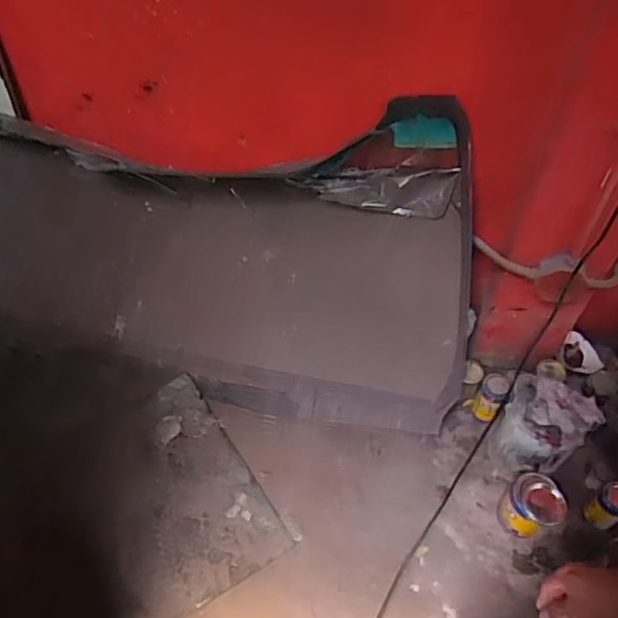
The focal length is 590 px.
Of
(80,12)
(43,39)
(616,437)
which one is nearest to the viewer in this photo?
(80,12)

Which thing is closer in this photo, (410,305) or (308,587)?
(308,587)

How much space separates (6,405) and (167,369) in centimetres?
52.1

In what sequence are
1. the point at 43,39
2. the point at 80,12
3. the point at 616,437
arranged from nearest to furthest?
1. the point at 80,12
2. the point at 43,39
3. the point at 616,437

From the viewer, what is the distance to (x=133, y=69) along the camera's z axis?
1.240 metres

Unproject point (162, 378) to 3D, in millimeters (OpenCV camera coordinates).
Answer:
(-397, 189, 1575)

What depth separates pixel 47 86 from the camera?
1.350 meters

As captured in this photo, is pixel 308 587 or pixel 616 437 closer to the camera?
pixel 308 587

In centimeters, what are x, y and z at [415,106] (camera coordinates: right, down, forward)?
(23.0, -43.8, 129.5)

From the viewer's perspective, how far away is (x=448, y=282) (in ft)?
4.710

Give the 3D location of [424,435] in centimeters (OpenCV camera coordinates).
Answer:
(28.9, 31.8, 148.5)

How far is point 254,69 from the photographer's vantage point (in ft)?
3.930

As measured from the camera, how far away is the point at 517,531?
1376 mm

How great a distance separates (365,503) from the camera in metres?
1.416

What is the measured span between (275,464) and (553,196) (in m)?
0.904

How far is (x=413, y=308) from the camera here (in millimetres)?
1460

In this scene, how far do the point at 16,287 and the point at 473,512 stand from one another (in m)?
1.270

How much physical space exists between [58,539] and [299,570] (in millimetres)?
554

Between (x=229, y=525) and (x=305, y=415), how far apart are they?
33.3 cm

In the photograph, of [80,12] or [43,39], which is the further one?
[43,39]

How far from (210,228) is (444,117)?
60.4 centimetres

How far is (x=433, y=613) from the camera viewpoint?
126.4cm

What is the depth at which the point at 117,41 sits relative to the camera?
1186 millimetres
